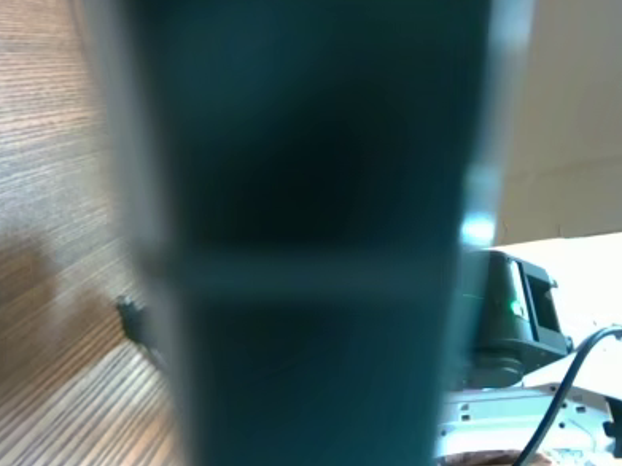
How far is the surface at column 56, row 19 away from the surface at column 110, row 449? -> 28.8 cm
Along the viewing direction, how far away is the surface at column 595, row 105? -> 88.7 cm
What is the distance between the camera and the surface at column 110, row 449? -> 35.1 cm
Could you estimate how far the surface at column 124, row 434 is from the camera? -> 36.7 cm
